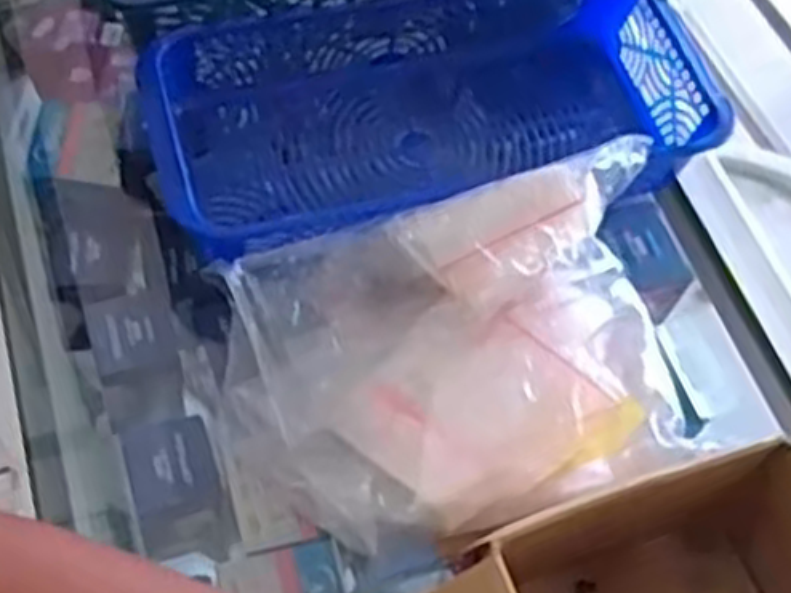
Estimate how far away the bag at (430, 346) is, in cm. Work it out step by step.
Endpoints: (239, 439), (648, 308)
Actual span ≈ 18.2 cm
Span in pixels = sqrt((648 - 239)^2 + (439 - 308)^2) = 429 px
Focal length ≈ 1100 px
Distance from the camera = focal length * actual span / span in pixels = 1100 * 18.2 / 429 = 46.7 cm
